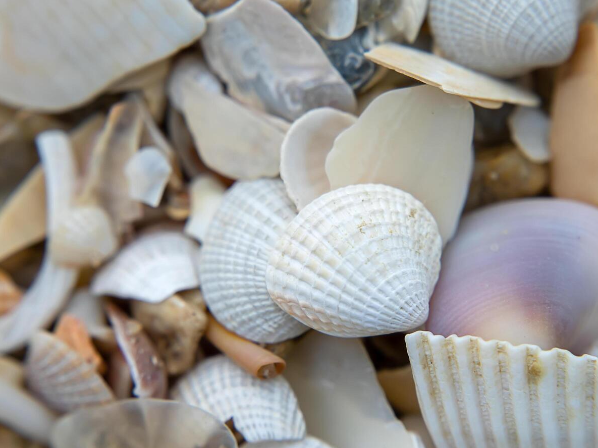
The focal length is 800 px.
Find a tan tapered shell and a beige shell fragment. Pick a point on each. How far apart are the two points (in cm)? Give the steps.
Tan tapered shell: at (450, 77), depth ≈ 10.3 cm
Beige shell fragment: at (588, 129), depth ≈ 10.9 cm
Offset across the image ≈ 2.1 cm
Depth offset = 10.9 - 10.3 = 0.6 cm
Distance = √(offset across the image² + depth offset²) = √(2.1² + 0.6²) = 2.2 cm
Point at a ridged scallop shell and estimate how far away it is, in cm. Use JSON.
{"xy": [357, 262], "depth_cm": 9.2}
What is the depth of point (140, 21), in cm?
11.1
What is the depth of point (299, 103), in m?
0.109
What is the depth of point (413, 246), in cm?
9.5
